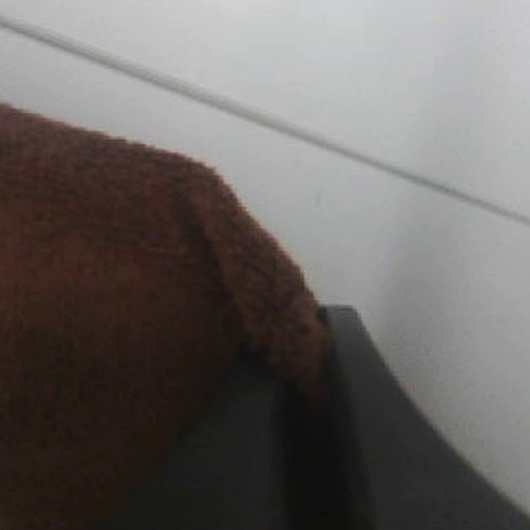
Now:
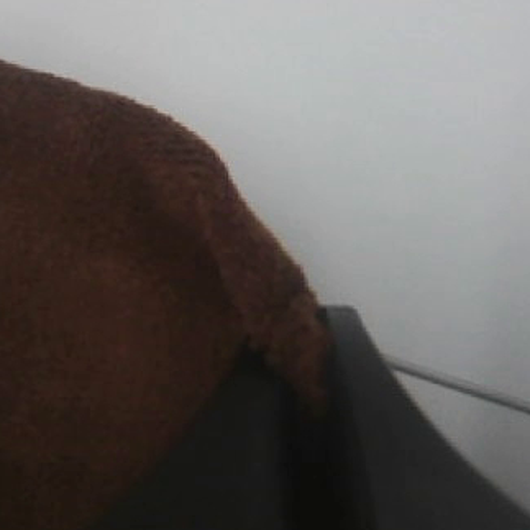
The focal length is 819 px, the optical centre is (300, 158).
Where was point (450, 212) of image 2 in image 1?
[393, 40]
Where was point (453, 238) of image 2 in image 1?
[394, 63]
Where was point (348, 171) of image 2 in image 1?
[311, 2]
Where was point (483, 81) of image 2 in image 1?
out of view
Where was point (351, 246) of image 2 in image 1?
[312, 67]
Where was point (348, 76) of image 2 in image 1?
out of view
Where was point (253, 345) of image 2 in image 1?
on the gripper
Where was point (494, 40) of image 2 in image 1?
out of view
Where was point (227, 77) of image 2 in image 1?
out of view
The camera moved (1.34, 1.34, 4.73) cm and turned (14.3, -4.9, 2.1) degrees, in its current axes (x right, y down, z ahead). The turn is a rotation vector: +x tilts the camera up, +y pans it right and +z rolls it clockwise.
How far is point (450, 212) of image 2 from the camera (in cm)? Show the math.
Same point in image 1: (393, 40)
Lens distortion: small
With the camera's turn undone = (393, 40) rotated by (-14.3, 4.9, -2.1) degrees = (464, 241)
Parallax in y = 241 − 212 = 29 px
Pixels from centre = 241 − 158 = 83 px
Depth = (focal length × move down − pixels from centre × move ahead) ÷ parallax = (819 × 1.34 − 83 × 4.73) ÷ 29 = (1097.46 − 392.59) ÷ 29 = 704.87 ÷ 29 = 24.3 cm
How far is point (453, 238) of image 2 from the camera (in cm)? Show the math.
Same point in image 1: (394, 63)
Lens distortion: small
With the camera's turn undone = (394, 63) rotated by (-14.3, 4.9, -2.1) degrees = (467, 264)
Parallax in y = 264 − 238 = 26 px
Pixels from centre = 264 − 158 = 106 px
Depth = (focal length × move down − pixels from centre × move ahead) ÷ parallax = (819 × 1.34 − 106 × 4.73) ÷ 26 = (1097.46 − 501.38) ÷ 26 = 596.08 ÷ 26 = 22.9 cm
